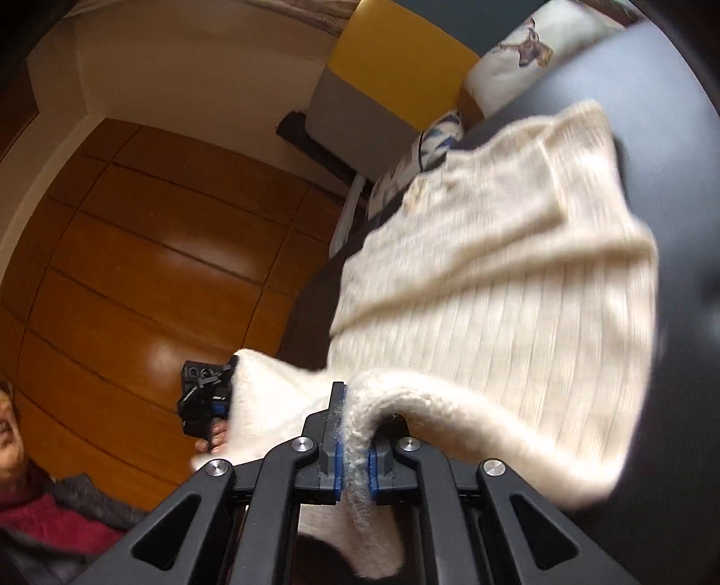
Is it the case that the spot at column 175, row 437 is closer to the camera than the spot at column 177, row 251? True or false?
=> True.
Is the spot at column 387, row 266 farther from the camera than the spot at column 175, row 315, or is it the other way around?
=> The spot at column 175, row 315.
Could you estimate how far the spot at column 186, row 195 is from the camera in cm?
=> 127.9 cm.
Next: depth of the spot at column 195, row 221 minus depth of the spot at column 457, row 352. I need it in cm.
=> 108.9 cm.
